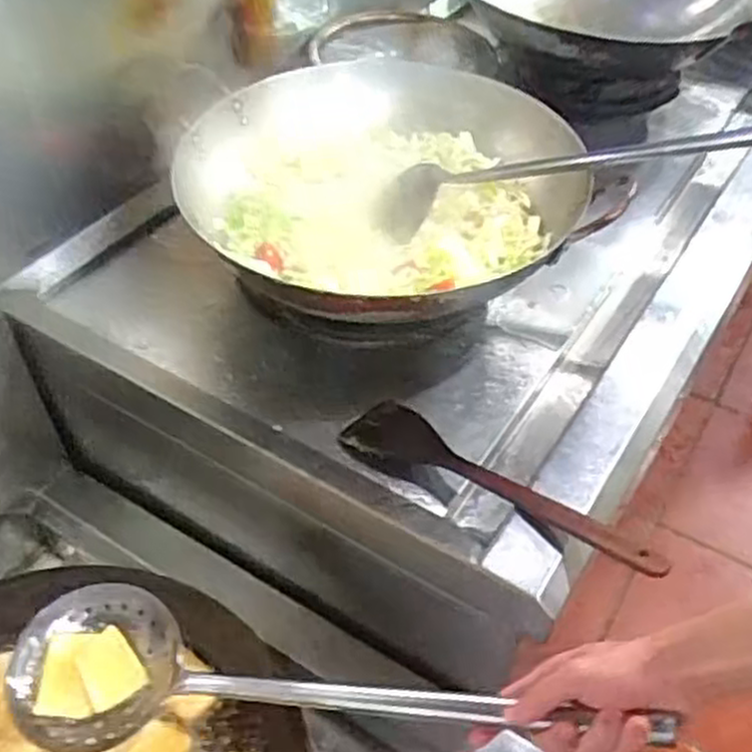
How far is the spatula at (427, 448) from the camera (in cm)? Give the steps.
Edge pixels: (348, 423), (671, 567)
Real size ≈ 35.0 cm
Apparent size = √((671 - 348)² + (567 - 423)²) = 354 px
Focal length ≈ 800 px
Distance from the camera = focal length · real size / apparent size = 800 · 35.0 / 354 = 79.1 cm
